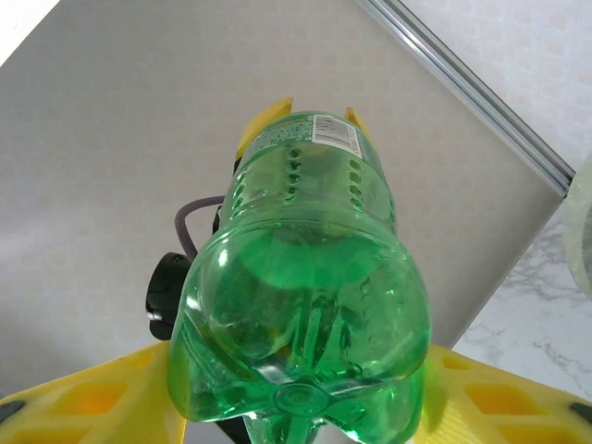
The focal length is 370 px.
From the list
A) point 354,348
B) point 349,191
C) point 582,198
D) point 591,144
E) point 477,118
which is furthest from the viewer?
point 477,118

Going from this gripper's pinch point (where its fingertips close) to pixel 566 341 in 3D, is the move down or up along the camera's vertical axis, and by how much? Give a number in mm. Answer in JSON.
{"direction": "down", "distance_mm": 131}

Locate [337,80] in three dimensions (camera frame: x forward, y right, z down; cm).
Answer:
(69.8, 8.0, -27.7)

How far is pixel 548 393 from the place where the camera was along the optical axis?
2.63 inches

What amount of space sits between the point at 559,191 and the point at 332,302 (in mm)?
909

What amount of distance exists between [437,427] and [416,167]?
0.71 metres

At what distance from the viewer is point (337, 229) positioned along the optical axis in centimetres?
7.8

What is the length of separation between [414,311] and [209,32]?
0.70 meters

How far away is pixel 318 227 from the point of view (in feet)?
0.26

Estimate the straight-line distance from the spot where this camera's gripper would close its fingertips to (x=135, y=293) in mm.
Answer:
642

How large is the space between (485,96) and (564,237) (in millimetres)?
575

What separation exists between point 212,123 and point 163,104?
90 millimetres

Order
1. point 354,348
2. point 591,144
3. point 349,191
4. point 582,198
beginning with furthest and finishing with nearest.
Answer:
point 591,144
point 582,198
point 349,191
point 354,348

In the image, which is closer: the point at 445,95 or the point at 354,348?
the point at 354,348

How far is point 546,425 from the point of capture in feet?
0.19

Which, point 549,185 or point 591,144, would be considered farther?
point 549,185

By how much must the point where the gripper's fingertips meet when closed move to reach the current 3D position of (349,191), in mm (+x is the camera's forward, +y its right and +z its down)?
(2, 13, -45)

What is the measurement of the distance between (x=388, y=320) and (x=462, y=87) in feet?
2.54

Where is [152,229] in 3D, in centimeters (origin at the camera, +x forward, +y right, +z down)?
(65.4, -25.9, 0.9)

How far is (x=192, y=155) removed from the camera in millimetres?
655

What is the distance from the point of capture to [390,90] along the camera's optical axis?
0.72 meters

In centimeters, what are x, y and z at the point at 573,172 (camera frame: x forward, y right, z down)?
(75.1, 57.9, -10.9)

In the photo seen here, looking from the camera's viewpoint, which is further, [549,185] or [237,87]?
[549,185]

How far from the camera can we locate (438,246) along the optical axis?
75.2cm

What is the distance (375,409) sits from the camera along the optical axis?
78mm

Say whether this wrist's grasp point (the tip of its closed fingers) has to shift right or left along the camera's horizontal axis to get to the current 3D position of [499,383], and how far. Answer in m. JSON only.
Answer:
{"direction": "right", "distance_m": 0.039}

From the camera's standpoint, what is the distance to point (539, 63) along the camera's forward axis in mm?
587
